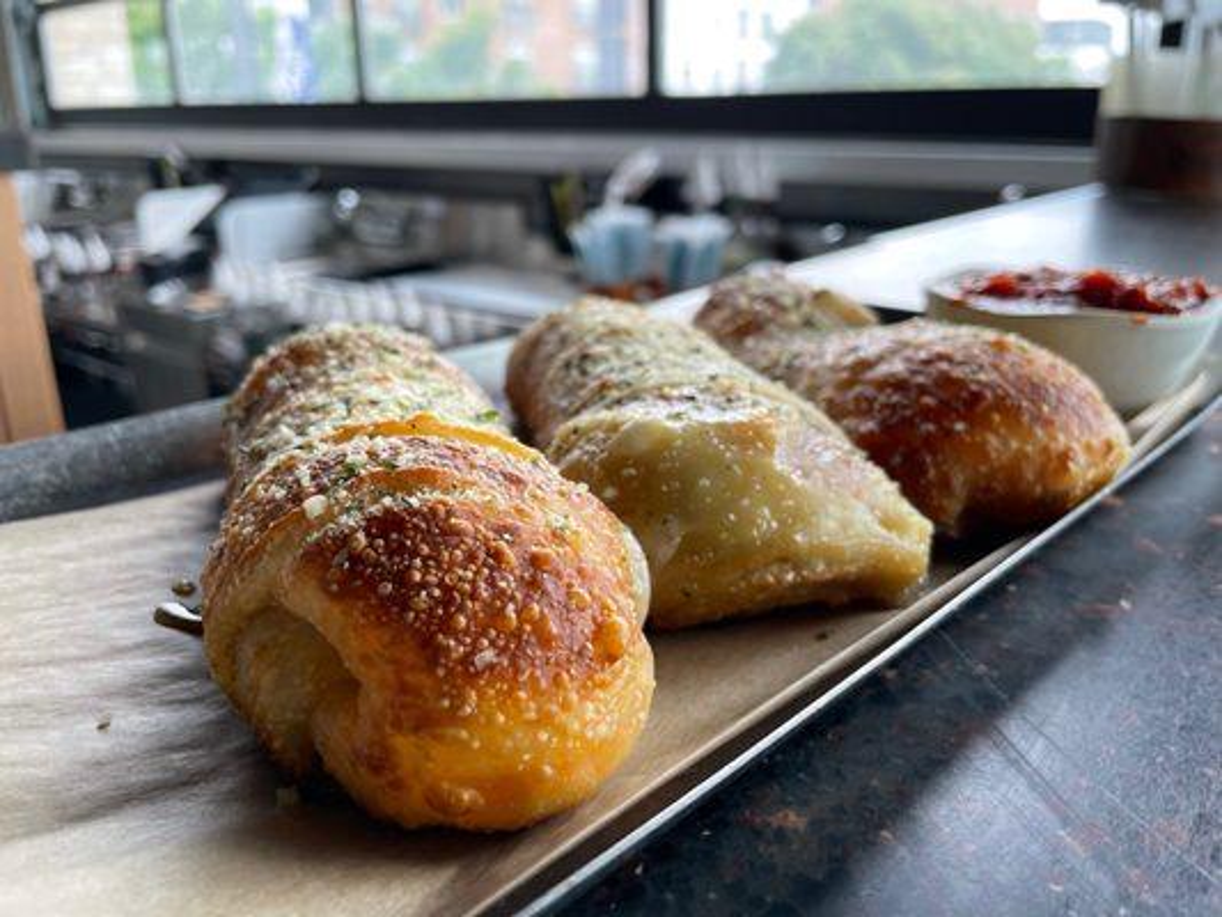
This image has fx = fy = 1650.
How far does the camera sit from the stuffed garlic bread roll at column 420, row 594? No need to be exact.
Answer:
Around 29 centimeters.
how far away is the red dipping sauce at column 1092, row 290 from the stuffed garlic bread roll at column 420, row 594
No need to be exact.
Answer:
Around 23 centimeters.
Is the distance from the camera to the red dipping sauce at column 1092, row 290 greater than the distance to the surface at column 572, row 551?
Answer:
Yes.
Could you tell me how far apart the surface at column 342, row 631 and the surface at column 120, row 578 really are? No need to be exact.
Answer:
Around 10 centimeters.
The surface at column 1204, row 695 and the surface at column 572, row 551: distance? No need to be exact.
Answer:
Around 13 centimeters.
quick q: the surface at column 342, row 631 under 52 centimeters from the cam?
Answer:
Yes.
